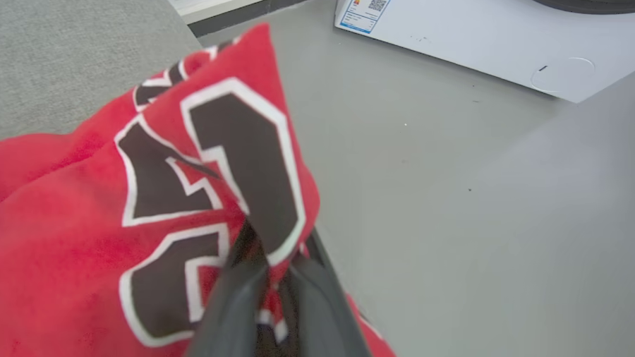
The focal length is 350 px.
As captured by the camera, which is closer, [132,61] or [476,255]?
[132,61]

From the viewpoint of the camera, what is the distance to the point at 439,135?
66.1 centimetres

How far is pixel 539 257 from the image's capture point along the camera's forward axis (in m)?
0.62

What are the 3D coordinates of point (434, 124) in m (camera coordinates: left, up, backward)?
(-0.212, 0.100, -0.668)

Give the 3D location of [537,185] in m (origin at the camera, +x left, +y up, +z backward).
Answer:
(-0.402, -0.014, -0.680)

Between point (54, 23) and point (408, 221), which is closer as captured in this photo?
point (54, 23)

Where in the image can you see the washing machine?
(458, 35)

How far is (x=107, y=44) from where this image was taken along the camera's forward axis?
210 mm

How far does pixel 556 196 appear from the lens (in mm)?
684

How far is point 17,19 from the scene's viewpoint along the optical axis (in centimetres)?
19.4

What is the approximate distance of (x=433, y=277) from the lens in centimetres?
54.7

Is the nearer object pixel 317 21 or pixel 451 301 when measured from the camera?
pixel 451 301

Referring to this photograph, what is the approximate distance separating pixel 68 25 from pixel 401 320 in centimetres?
51.2

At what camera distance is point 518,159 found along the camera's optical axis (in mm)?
690

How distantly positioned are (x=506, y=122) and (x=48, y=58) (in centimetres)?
75.2

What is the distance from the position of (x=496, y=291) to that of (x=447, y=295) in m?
0.09

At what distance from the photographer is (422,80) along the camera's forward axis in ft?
2.31

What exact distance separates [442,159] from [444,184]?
49mm
